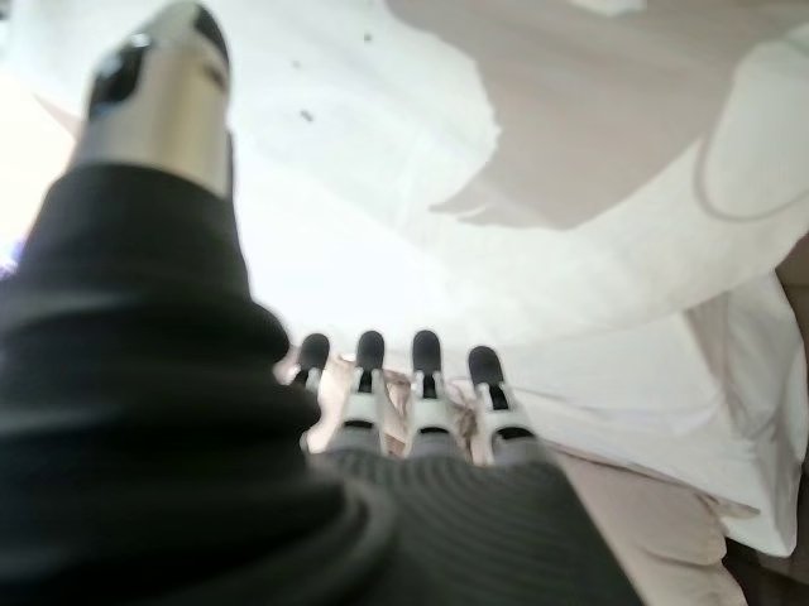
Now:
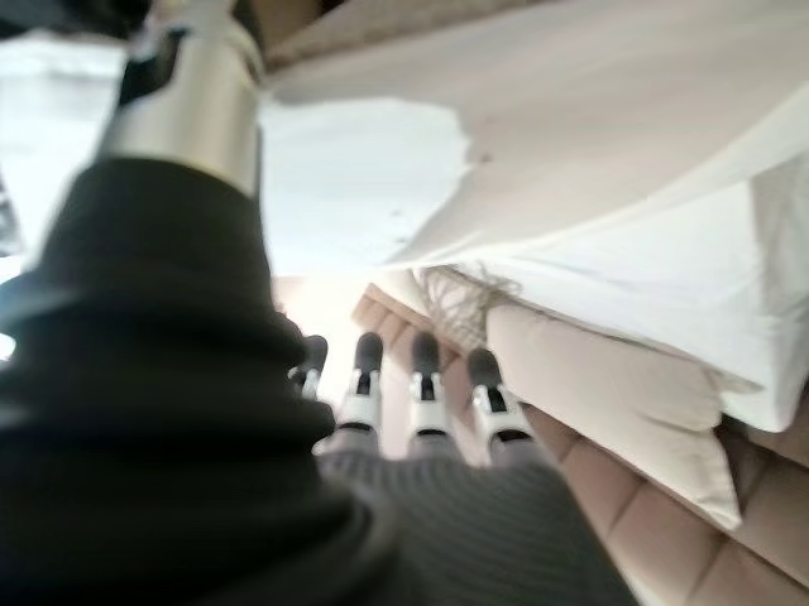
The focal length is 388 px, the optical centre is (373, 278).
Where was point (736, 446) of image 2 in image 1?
[750, 576]
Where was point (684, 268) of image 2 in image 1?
[649, 396]
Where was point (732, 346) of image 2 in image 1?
[717, 471]
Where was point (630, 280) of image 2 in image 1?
[601, 407]
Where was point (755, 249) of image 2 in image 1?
[711, 379]
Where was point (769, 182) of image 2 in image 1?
[704, 316]
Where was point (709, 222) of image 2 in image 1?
[661, 356]
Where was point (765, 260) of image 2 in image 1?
[723, 387]
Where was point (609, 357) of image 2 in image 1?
[600, 487]
